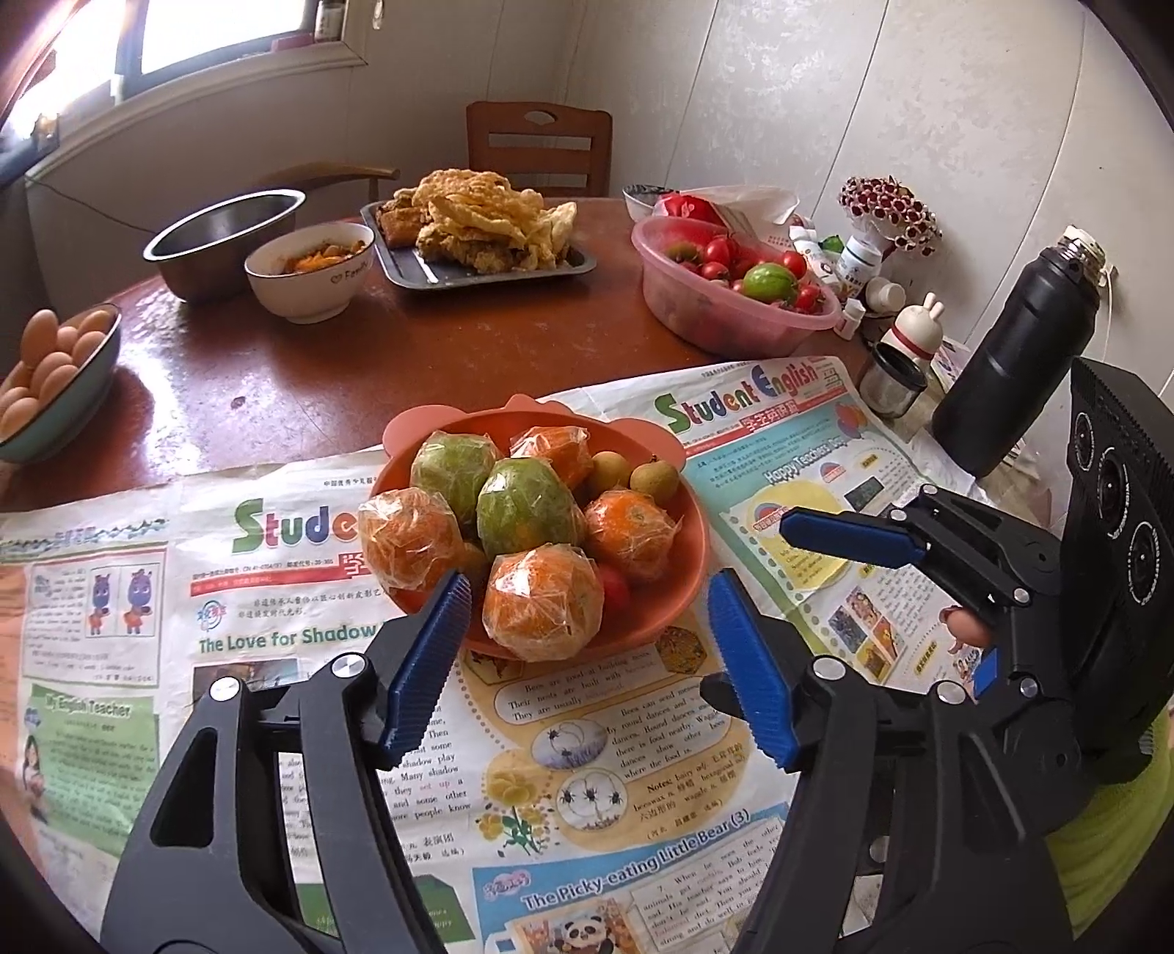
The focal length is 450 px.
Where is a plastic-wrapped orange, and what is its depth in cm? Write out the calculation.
Location: (629, 531)
Opposite edges: (588, 507), (668, 554)
Size in the image = sqrt((668 - 588)**2 + (554 - 507)**2) = 93 px
True size ~ 4.2 cm
Depth = focal length * true size / size in the image = 450 * 4.2 / 93 = 20.3 cm
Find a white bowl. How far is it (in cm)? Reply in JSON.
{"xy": [312, 296], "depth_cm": 27.6}
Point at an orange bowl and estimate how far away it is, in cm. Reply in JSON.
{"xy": [662, 601], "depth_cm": 19.3}
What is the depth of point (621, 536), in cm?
19.3
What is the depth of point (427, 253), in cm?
39.5
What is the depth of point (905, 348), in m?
0.417
